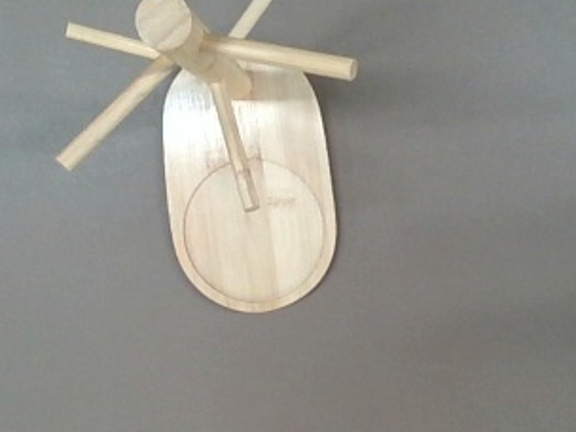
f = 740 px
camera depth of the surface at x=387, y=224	62 centimetres
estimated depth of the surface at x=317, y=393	64 centimetres
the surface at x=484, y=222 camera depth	62 centimetres
